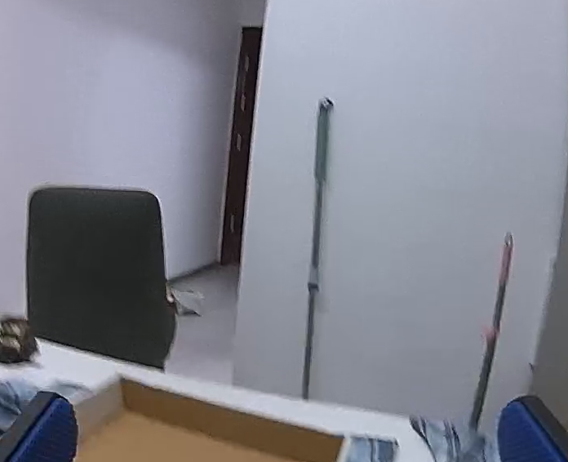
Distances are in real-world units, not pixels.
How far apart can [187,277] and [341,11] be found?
2.96 meters

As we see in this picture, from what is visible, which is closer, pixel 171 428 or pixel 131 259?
pixel 171 428

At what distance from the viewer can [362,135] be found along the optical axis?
1446 millimetres

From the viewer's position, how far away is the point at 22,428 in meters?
0.09

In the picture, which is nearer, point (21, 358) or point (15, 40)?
point (21, 358)

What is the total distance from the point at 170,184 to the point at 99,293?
7.916 ft

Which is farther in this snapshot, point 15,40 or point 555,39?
point 15,40

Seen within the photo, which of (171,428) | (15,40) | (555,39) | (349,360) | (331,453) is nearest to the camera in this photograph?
(331,453)

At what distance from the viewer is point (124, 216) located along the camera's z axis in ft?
3.86

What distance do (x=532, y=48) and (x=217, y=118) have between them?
3161mm

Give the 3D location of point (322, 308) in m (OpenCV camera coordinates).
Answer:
(0.119, 0.236, 1.524)

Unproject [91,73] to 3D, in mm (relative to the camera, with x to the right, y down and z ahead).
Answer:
(-1055, -874, 2533)

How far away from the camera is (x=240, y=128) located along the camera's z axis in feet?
14.42

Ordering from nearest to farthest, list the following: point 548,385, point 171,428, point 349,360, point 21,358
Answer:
point 171,428 → point 21,358 → point 548,385 → point 349,360

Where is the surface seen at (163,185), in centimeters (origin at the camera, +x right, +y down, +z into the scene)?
(-84.8, -32.3, 346.9)

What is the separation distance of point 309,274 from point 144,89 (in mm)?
2100

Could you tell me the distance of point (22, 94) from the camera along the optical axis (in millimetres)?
2070

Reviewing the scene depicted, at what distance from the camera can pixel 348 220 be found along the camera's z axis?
148.0cm

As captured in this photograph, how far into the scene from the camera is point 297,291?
154.4cm

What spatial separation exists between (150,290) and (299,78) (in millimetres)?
765

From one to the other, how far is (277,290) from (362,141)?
525mm

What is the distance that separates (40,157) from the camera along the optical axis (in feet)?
7.43

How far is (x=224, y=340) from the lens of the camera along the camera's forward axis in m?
2.88
